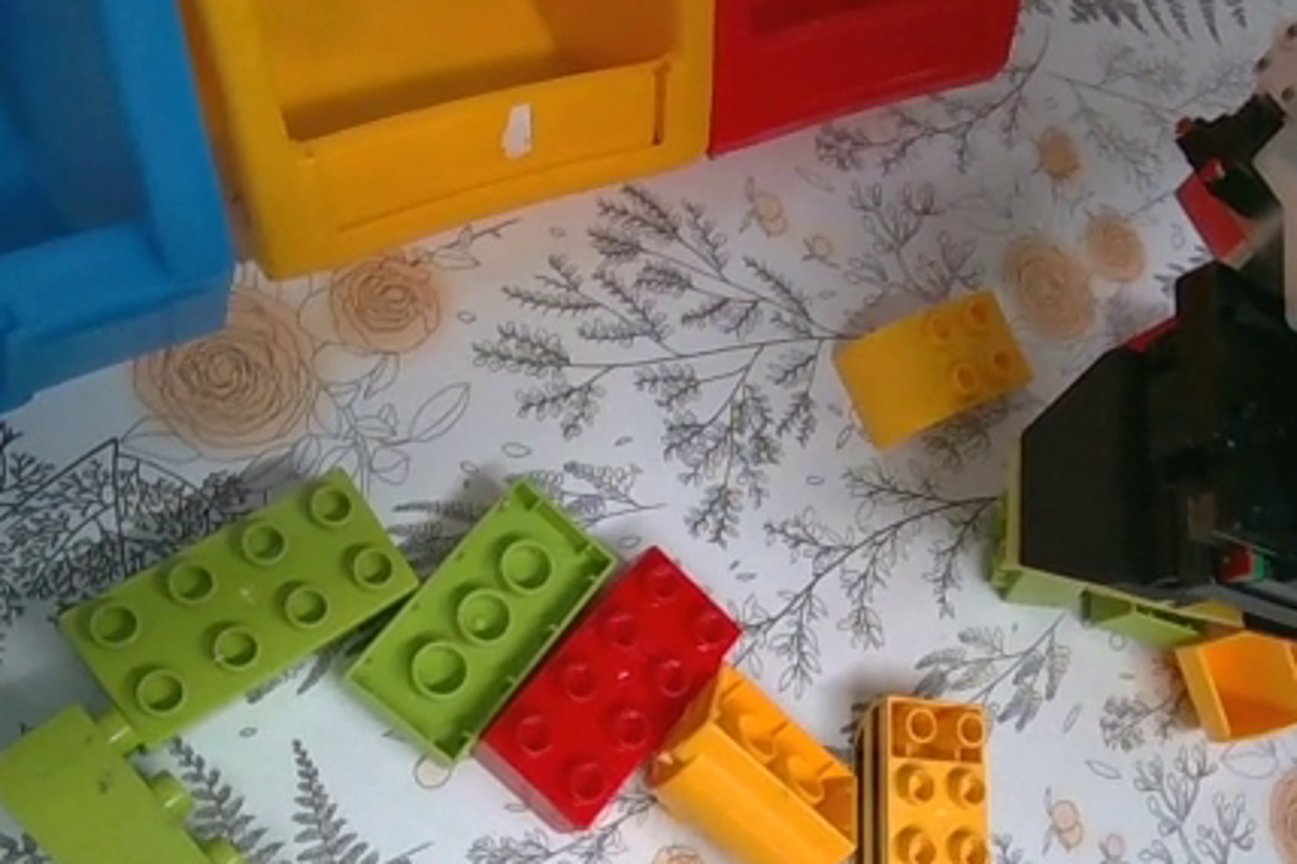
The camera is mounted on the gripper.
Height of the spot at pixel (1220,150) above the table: 4.1 inches
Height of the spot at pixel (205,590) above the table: 0.8 inches
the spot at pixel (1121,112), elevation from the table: 0.0 inches
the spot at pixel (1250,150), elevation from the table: 4.5 inches
